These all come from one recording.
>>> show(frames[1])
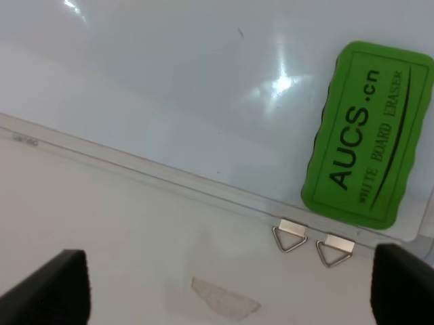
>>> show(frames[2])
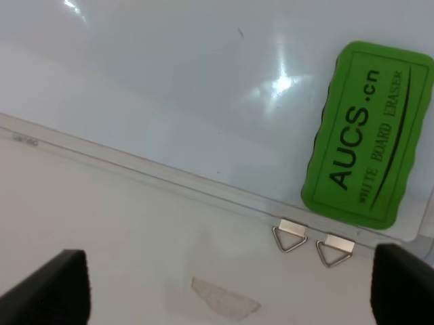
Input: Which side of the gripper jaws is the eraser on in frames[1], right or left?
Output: right
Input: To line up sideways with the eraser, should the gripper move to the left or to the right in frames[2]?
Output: right
